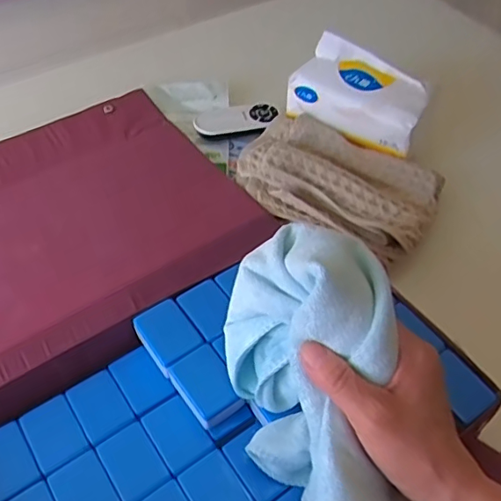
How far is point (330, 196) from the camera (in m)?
0.589
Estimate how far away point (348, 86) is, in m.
0.607
